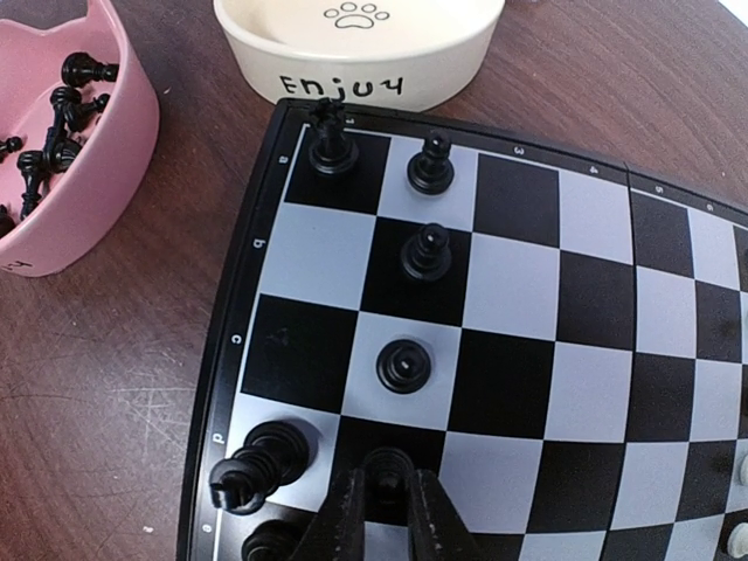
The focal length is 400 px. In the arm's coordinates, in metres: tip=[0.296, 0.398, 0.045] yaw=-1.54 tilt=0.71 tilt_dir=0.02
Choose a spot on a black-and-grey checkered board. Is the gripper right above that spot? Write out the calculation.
Black-and-grey checkered board: at (577, 421)
Going straight down, the gripper lands at: (386, 484)
Gap right in the picture ≈ 0.061 m
Gap up in the picture ≈ 0.012 m
Picture right, in the arm's axes = (cos(yaw), sin(yaw)) = (cos(-1.54), sin(-1.54)) = (0.031, -1.000)
Picture up, in the arm's axes = (-sin(yaw), cos(yaw)) = (1.000, 0.031)
Move = gap right * picture right + gap up * picture up = 0.061 * (0.031, -1.000) + 0.012 * (1.000, 0.031) = (0.014, -0.061) m
Target = tip + move = (0.296, 0.398) + (0.014, -0.061) = (0.310, 0.337) m
Distance to move = sqrt(0.014^2 + (-0.061)^2) = 0.063 m
Lined up (within 0.02 m)? 0.063 >= 0.02, so no
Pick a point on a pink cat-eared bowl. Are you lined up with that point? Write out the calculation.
Pink cat-eared bowl: at (87, 199)
Going straight down, the gripper lands at: (386, 484)
Gap right in the picture ≈ -0.111 m
Gap up in the picture ≈ 0.090 m
Picture right, in the arm's axes = (cos(yaw), sin(yaw)) = (cos(-1.54), sin(-1.54)) = (0.031, -1.000)
Picture up, in the arm's axes = (-sin(yaw), cos(yaw)) = (1.000, 0.031)
Move = gap right * picture right + gap up * picture up = -0.111 * (0.031, -1.000) + 0.090 * (1.000, 0.031) = (0.087, 0.114) m
Target = tip + move = (0.296, 0.398) + (0.087, 0.114) = (0.383, 0.512) m
Distance to move = sqrt(0.087^2 + 0.114^2) = 0.143 m
Lined up (within 0.02 m)? 0.143 >= 0.02, so no
